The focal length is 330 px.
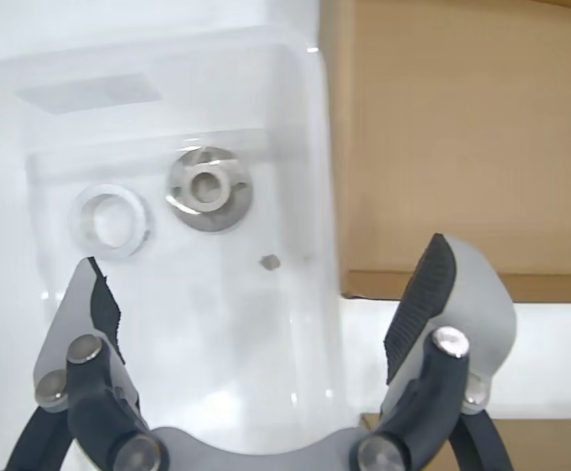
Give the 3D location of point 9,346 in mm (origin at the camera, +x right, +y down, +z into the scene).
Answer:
(-200, 82, 222)

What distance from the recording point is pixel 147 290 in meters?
0.228

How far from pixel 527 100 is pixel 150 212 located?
290 millimetres

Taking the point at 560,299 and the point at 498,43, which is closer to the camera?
the point at 560,299

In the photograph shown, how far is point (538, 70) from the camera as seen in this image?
0.232m

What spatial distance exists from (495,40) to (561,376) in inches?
10.57

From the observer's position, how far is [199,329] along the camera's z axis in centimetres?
23.3

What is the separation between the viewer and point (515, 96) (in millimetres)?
233

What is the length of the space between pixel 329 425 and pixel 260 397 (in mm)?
57

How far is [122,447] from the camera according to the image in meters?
0.060

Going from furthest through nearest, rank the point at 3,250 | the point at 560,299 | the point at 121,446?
1. the point at 3,250
2. the point at 560,299
3. the point at 121,446

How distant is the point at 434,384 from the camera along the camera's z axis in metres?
0.071

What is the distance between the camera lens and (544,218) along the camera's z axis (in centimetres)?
24.4

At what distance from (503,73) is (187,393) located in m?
0.333

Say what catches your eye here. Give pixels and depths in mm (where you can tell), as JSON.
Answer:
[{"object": "white ring", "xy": [78, 219]}, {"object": "metal flanged hub", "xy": [229, 204], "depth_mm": 225}]

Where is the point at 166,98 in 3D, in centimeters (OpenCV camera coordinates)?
(-8.3, -9.3, 21.4)

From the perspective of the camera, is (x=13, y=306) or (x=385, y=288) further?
(x=13, y=306)

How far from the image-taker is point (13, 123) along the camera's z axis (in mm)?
208
